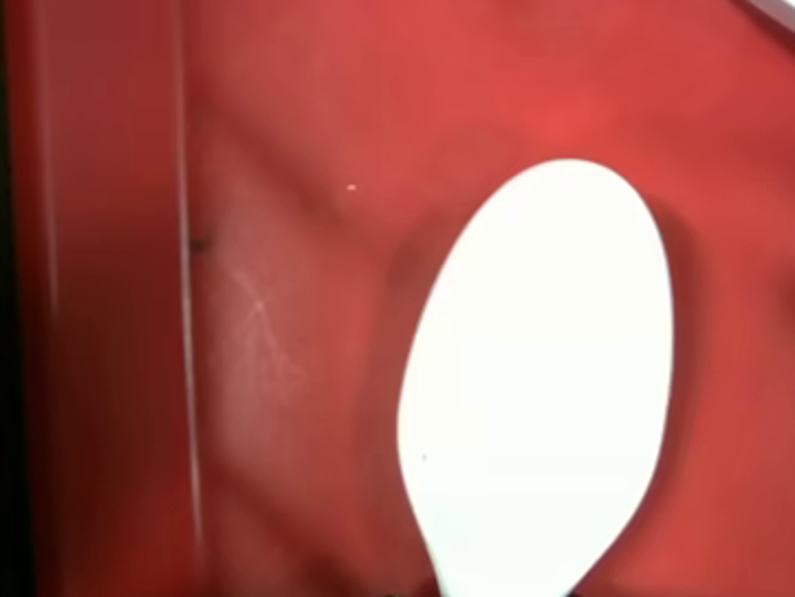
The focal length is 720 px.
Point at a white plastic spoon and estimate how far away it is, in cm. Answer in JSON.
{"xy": [538, 380], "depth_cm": 8.9}
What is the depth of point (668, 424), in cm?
9.5
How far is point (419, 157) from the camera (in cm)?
9.6
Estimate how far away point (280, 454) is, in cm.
10.0
